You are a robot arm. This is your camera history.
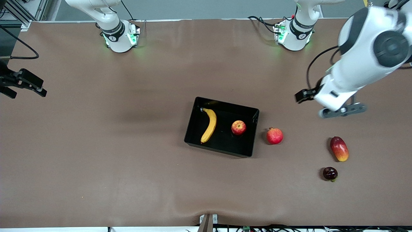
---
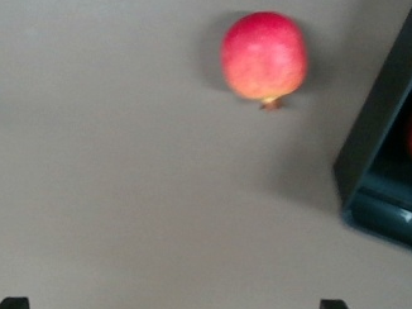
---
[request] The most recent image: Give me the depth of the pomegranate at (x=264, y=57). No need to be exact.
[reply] 16 inches.
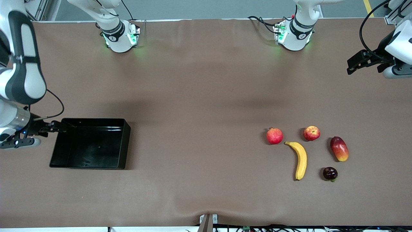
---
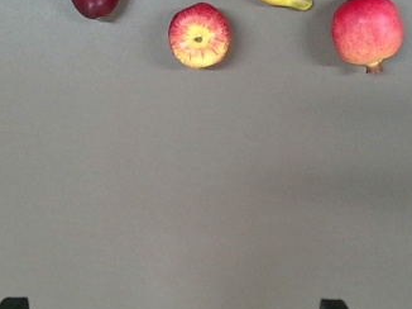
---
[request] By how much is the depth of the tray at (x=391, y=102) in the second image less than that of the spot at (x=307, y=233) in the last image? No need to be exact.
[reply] 10 inches.
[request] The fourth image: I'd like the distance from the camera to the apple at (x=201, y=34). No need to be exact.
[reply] 21 inches.
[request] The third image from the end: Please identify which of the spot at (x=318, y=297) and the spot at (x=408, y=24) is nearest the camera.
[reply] The spot at (x=408, y=24).
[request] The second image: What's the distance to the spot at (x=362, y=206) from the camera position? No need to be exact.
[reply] 20 inches.
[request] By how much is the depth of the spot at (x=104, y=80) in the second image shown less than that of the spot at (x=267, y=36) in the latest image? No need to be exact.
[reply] 4 inches.
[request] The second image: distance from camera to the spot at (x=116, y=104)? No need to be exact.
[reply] 20 inches.
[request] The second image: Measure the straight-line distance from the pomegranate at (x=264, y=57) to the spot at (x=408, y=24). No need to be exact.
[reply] 6 inches.
